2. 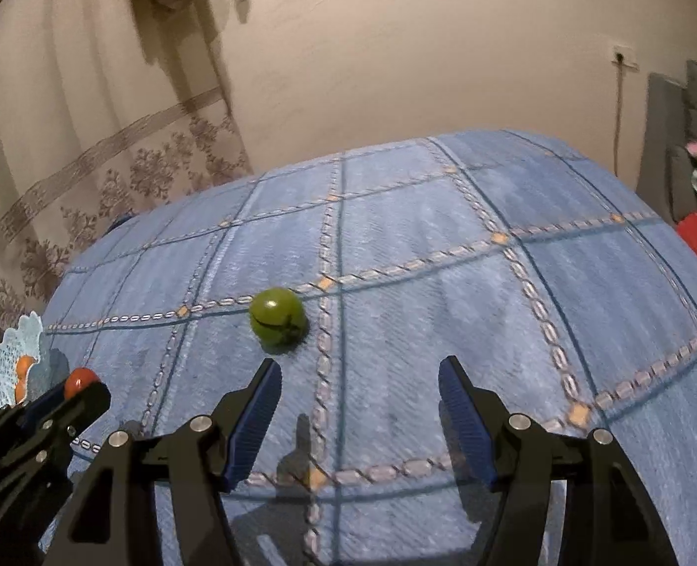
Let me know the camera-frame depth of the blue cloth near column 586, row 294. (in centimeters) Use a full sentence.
Measured from the camera, the blue cloth near column 586, row 294 is 14.1 cm away.
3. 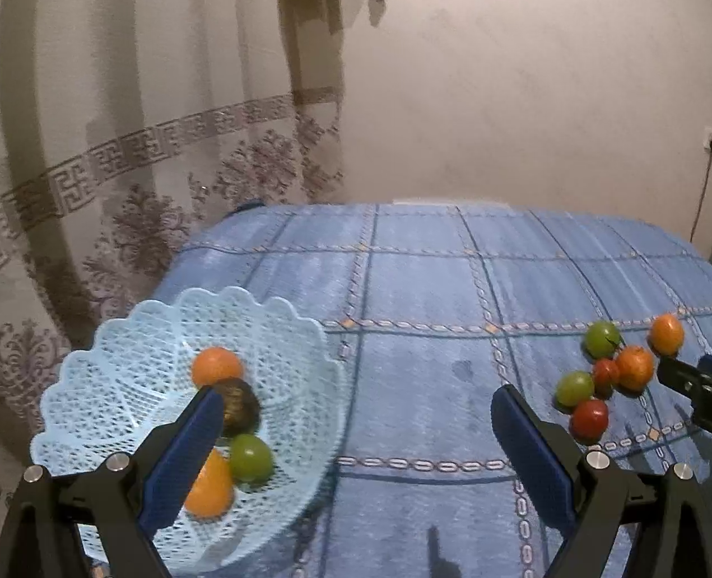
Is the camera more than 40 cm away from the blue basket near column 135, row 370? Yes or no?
no
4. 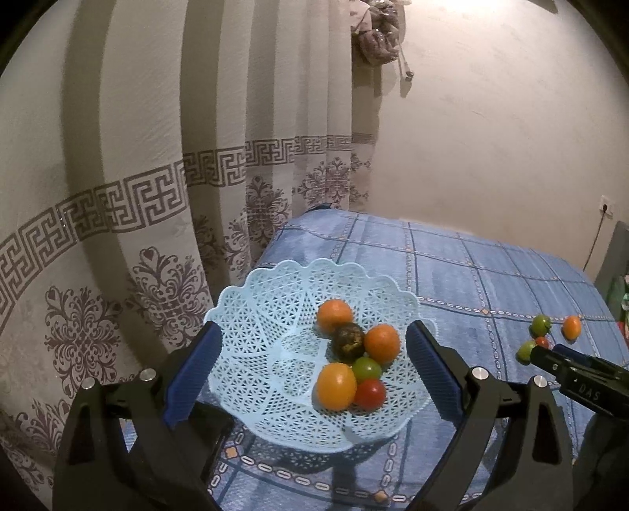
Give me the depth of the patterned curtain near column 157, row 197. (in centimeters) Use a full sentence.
Along the camera's viewing axis, the patterned curtain near column 157, row 197 is 17.8 cm out.
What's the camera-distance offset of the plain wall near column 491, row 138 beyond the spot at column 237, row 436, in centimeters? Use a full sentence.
Measured from the camera, the plain wall near column 491, row 138 sits behind the spot at column 237, row 436 by 62.4 cm.
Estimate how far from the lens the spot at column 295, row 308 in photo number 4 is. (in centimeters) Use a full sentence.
In camera coordinates, the spot at column 295, row 308 in photo number 4 has a depth of 28.1 cm.
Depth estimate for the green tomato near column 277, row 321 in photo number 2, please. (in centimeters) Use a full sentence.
The distance from the camera to the green tomato near column 277, row 321 in photo number 2 is 16.5 cm.
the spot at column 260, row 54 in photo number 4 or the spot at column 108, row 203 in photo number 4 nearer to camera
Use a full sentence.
Between the spot at column 260, row 54 in photo number 4 and the spot at column 108, row 203 in photo number 4, the one more in the foreground is the spot at column 108, row 203 in photo number 4.
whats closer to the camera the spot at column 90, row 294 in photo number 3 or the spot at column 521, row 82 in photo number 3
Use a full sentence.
The spot at column 90, row 294 in photo number 3 and the spot at column 521, row 82 in photo number 3 differ in depth, and the closer of them is the spot at column 90, row 294 in photo number 3.
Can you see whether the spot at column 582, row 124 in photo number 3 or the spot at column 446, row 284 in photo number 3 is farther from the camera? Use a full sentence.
Of the spot at column 582, row 124 in photo number 3 and the spot at column 446, row 284 in photo number 3, the one sitting further away is the spot at column 582, row 124 in photo number 3.
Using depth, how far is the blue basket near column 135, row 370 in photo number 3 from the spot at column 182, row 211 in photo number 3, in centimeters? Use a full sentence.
The vector from the blue basket near column 135, row 370 in photo number 3 to the spot at column 182, row 211 in photo number 3 has a length of 26.1 cm.
